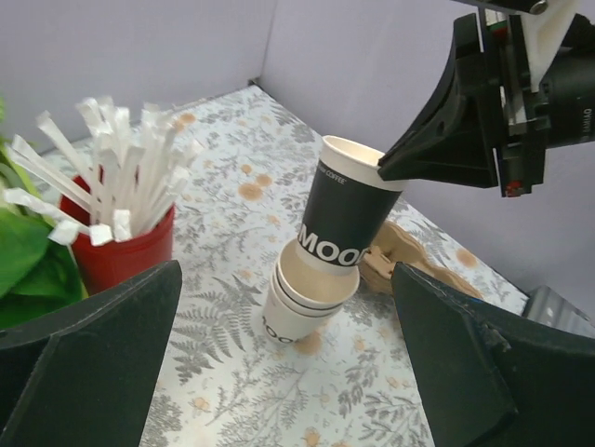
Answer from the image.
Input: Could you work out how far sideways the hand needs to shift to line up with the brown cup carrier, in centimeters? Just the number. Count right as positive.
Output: 16.4
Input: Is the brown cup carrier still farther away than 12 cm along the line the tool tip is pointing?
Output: yep
